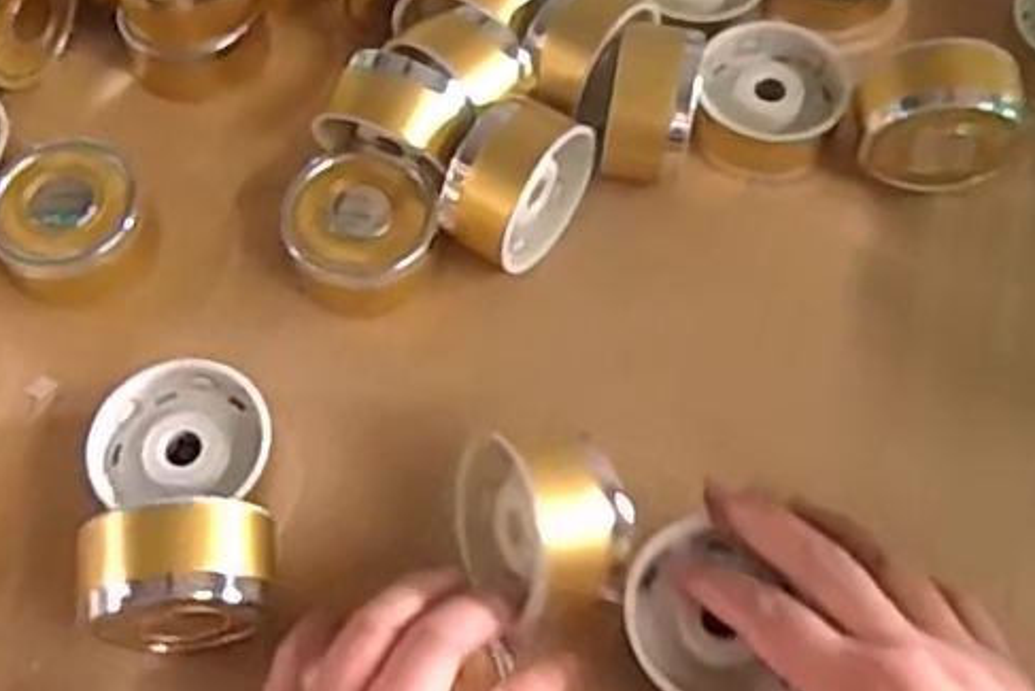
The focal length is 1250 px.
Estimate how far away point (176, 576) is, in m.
0.425
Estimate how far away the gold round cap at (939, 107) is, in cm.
54.6
